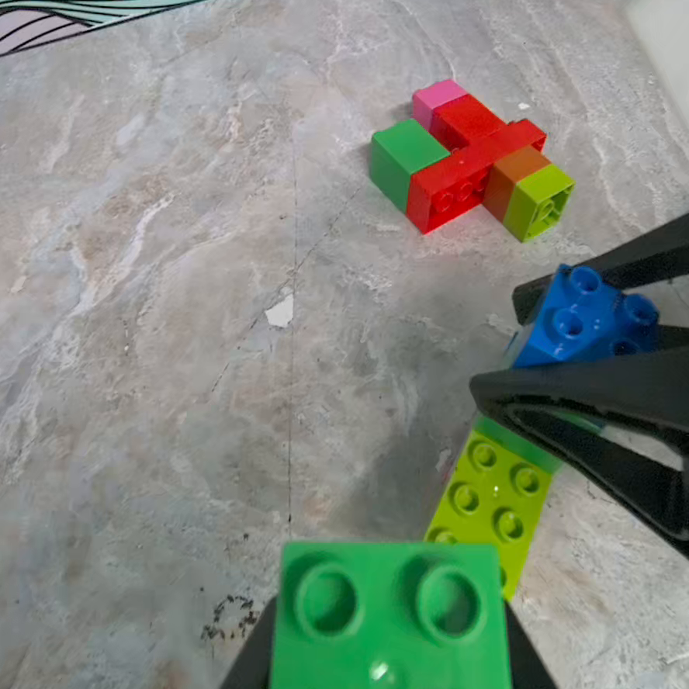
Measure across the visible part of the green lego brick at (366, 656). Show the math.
Real span ≈ 3.0 cm
Edges: (272, 656), (507, 656)
Span in pixels = 507 - 272 = 235 px
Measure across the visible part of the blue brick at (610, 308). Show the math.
Real span ≈ 3.4 cm
Edges: (535, 316), (653, 305)
Span in pixels = √((653 - 535)² + (316 - 305)²) = 119 px
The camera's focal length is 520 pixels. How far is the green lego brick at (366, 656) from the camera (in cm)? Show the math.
Depth = focal length × real span / span in pixels = 520 × 3.0 / 235 = 6.6 cm
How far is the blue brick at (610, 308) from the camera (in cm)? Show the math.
Depth = focal length × real span / span in pixels = 520 × 3.4 / 119 = 14.9 cm
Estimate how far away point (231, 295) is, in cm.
29.1
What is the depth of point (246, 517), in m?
0.23
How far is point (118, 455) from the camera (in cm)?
24.0
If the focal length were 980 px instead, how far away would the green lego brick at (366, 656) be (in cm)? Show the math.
Depth = focal length × real span / span in pixels = 980 × 3.0 / 235 = 12.5 cm
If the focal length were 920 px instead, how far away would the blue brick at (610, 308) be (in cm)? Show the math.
Depth = focal length × real span / span in pixels = 920 × 3.4 / 119 = 26.3 cm
